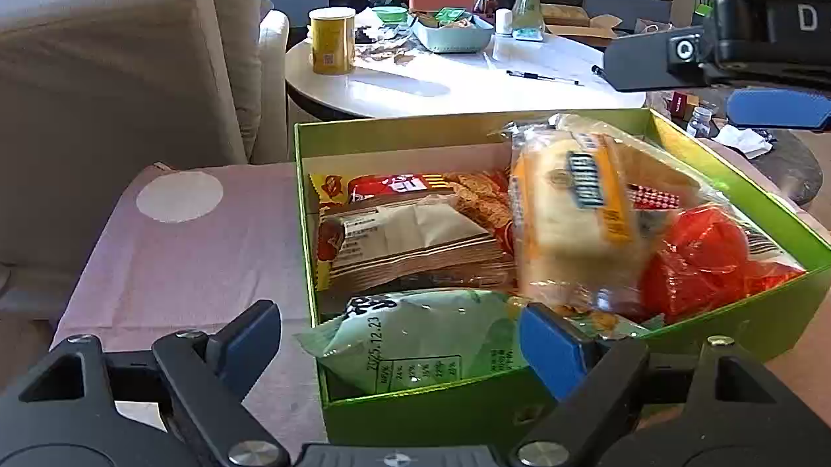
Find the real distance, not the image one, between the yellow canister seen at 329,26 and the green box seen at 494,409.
The 3D distance between the yellow canister seen at 329,26 and the green box seen at 494,409 comes to 32.4 inches.

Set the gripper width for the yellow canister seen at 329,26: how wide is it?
The breadth of the yellow canister seen at 329,26 is about 3.2 inches.

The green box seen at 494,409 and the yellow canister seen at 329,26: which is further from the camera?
Of the two, the green box seen at 494,409 and the yellow canister seen at 329,26, the farther is the yellow canister.

